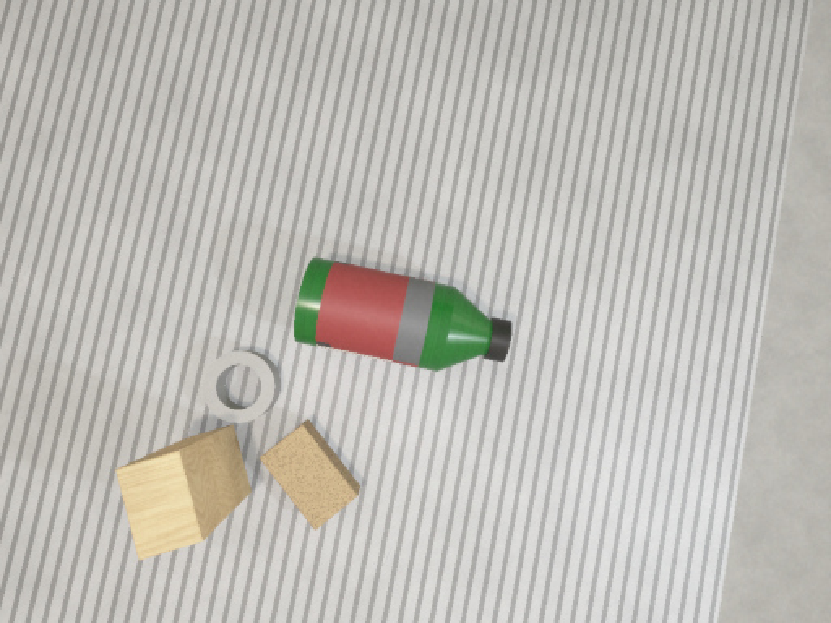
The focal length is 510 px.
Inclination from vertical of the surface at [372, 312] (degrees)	89 deg
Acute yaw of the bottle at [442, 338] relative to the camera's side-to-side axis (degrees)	12 deg
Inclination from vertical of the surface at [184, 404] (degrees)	90 deg
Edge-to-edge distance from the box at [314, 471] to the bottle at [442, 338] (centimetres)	5.5cm
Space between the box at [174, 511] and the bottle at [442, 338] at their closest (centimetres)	8.0cm
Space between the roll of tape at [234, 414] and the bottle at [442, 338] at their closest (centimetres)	2.9cm
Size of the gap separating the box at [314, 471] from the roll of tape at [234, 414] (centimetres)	2.3cm
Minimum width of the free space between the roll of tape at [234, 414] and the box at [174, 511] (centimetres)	0.5cm
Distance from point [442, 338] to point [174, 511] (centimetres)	18.3cm
